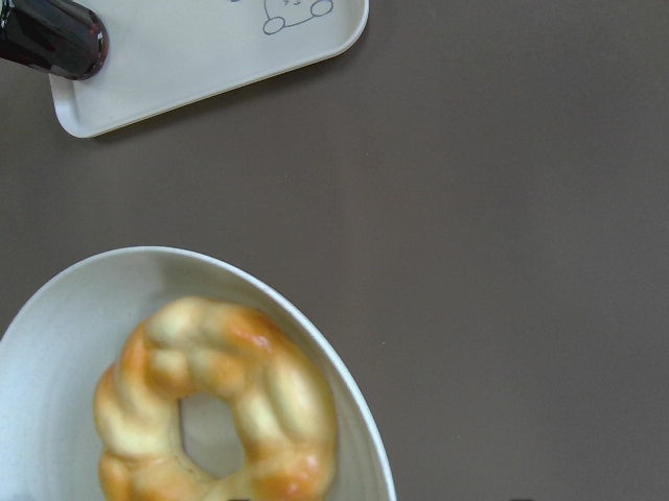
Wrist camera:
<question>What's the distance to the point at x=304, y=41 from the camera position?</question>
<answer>Depth: 14.7 inches.</answer>
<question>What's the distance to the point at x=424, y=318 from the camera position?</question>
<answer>Depth: 14.1 inches.</answer>
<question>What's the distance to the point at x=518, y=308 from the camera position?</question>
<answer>Depth: 13.2 inches.</answer>
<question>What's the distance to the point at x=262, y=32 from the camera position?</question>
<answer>Depth: 15.2 inches.</answer>
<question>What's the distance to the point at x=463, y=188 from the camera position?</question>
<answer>Depth: 13.5 inches.</answer>
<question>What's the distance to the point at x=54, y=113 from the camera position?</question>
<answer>Depth: 18.4 inches.</answer>
